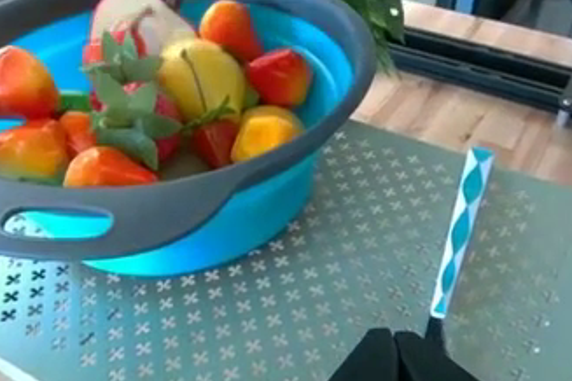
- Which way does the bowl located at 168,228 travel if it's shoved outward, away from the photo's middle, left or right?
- Left.
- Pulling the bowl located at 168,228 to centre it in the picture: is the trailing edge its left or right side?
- Left.
